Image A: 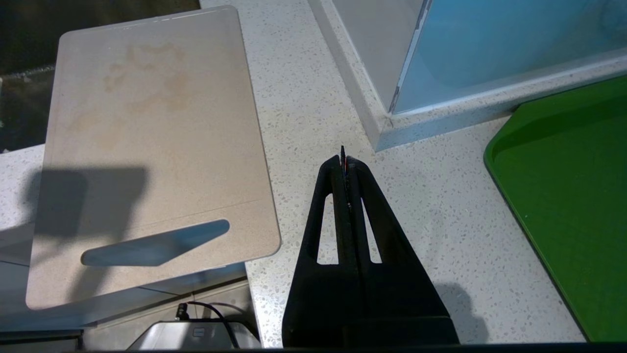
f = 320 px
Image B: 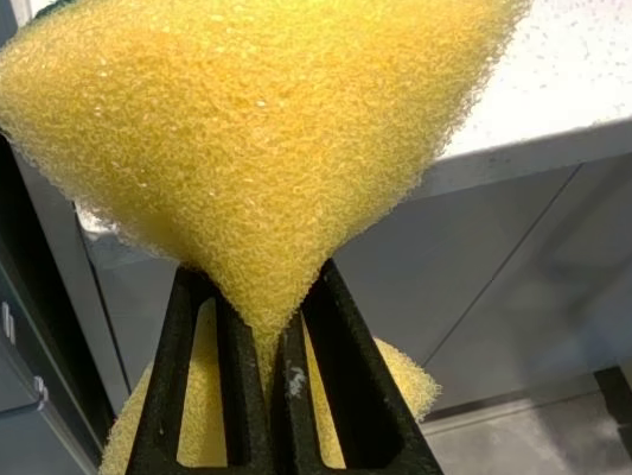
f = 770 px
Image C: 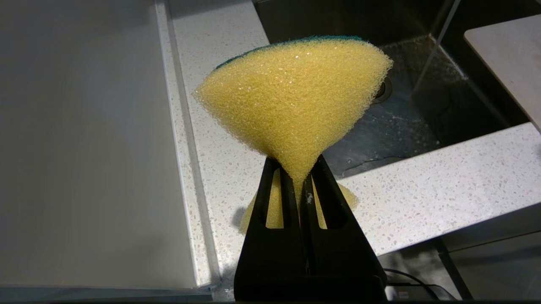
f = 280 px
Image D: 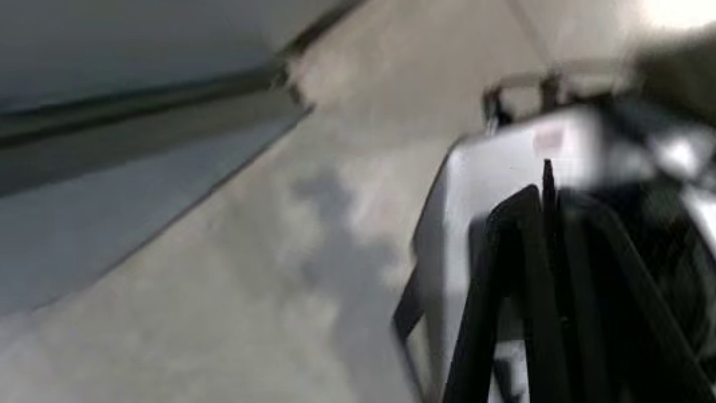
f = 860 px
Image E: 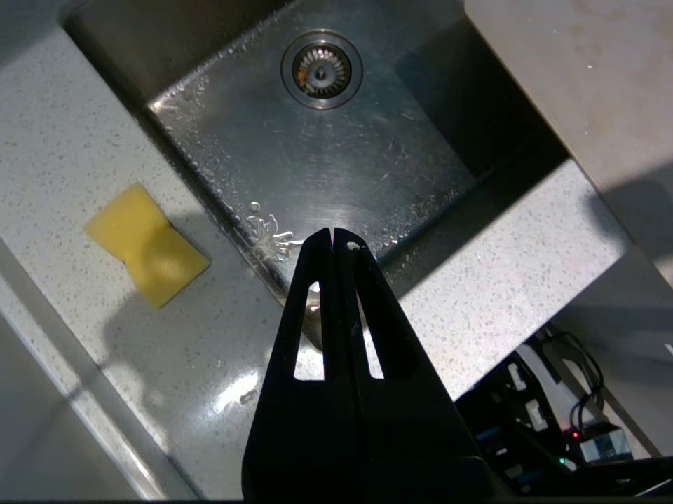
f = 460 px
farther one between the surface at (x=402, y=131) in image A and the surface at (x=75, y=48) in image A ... The surface at (x=75, y=48) in image A.
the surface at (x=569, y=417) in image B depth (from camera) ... 118.8 centimetres.
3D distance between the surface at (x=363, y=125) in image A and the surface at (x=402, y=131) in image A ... 5.2 centimetres.
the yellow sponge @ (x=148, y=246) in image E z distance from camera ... 36.9 centimetres.
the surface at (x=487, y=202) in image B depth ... 50.9 centimetres.
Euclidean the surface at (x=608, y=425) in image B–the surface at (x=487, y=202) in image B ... 80.3 centimetres.
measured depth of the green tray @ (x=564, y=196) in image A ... 33.7 centimetres.
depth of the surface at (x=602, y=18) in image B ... 46.4 centimetres.
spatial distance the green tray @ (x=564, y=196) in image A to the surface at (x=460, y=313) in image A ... 17.8 centimetres.
